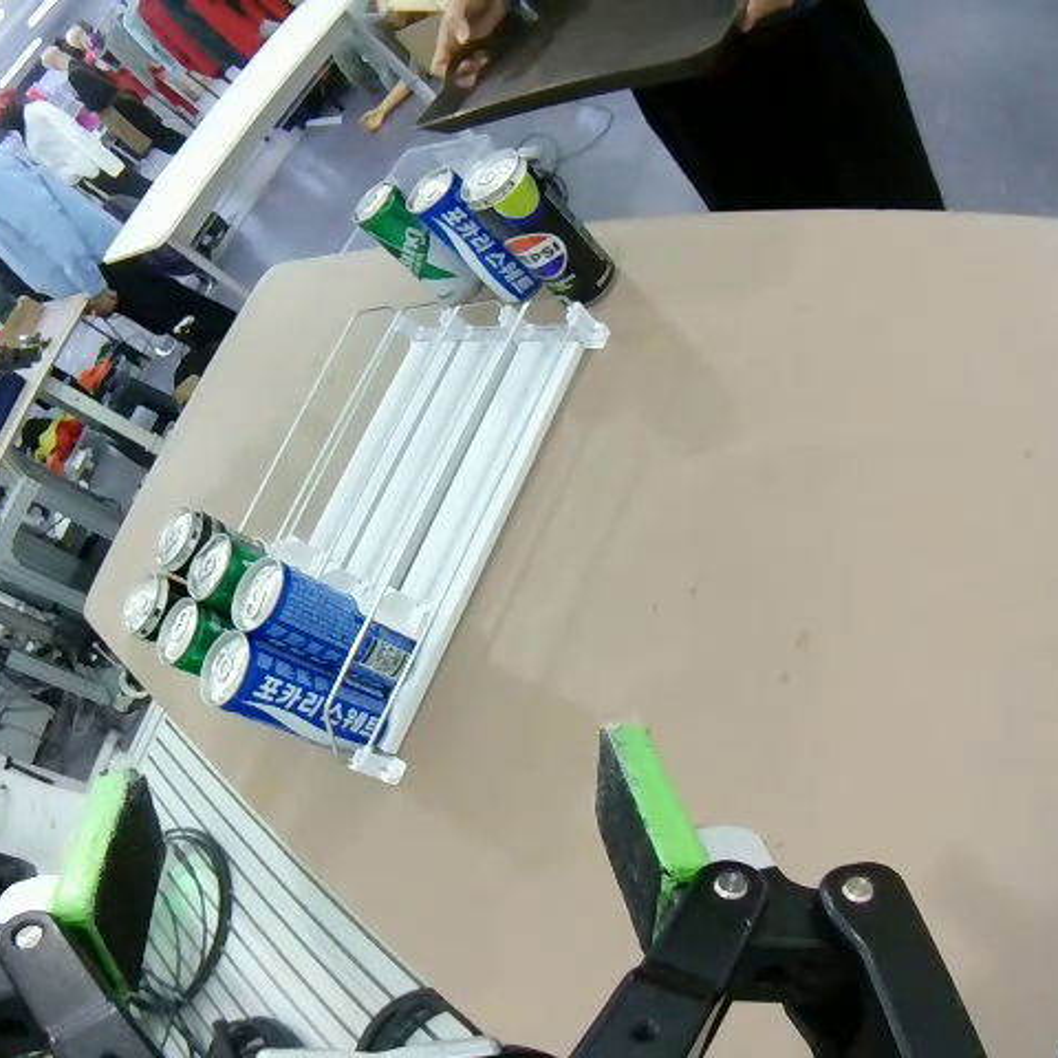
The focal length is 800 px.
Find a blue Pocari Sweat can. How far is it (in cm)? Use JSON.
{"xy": [309, 618], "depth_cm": 51.0}
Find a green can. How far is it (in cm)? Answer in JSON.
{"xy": [192, 629], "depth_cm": 55.0}
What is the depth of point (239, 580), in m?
0.562
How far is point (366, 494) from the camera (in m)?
0.715
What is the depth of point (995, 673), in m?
0.323
